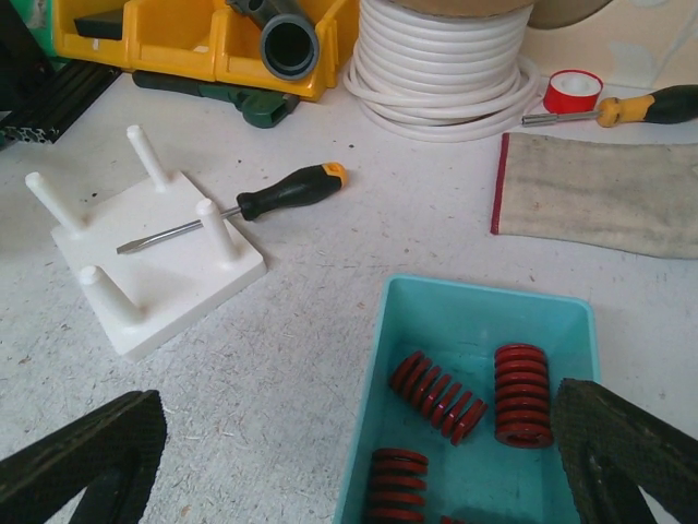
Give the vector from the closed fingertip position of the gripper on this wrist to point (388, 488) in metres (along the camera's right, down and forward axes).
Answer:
(0.021, 0.084, 0.121)

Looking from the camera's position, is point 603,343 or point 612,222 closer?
point 603,343

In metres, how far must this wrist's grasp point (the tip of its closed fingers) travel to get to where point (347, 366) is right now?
0.186

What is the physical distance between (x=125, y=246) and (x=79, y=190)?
4.81 inches

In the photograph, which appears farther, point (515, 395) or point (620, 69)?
point (620, 69)

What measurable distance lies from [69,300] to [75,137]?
229 mm

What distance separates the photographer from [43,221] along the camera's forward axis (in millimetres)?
382

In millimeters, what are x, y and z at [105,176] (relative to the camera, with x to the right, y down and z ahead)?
(-238, -83, 416)

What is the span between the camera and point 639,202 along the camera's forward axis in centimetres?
32.0

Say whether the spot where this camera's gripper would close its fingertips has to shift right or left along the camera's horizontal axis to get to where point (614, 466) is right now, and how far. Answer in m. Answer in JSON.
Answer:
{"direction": "right", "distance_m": 0.047}

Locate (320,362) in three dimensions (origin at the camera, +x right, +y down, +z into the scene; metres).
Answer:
(-0.017, 0.068, 0.281)

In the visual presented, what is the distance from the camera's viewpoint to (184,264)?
32.4 cm

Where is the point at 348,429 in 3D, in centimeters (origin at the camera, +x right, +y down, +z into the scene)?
(0.2, 10.1, 25.3)

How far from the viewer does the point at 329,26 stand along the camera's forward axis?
1.386 feet

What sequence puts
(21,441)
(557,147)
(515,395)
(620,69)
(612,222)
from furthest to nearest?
(620,69)
(557,147)
(612,222)
(21,441)
(515,395)

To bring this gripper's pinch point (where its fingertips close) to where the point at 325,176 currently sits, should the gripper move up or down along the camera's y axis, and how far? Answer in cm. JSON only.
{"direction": "up", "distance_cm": 10.3}

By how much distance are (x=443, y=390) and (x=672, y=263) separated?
212 millimetres

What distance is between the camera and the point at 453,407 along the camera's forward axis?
232 millimetres

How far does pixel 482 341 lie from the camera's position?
0.262 metres

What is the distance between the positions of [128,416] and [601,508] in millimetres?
91

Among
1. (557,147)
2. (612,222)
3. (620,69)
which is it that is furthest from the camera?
(620,69)

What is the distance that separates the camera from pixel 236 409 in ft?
0.869

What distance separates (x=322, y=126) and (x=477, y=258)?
0.220 metres

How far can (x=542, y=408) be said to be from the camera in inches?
8.93

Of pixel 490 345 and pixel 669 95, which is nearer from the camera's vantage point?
pixel 490 345

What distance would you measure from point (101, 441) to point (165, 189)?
0.345 meters

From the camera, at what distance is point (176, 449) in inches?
9.93
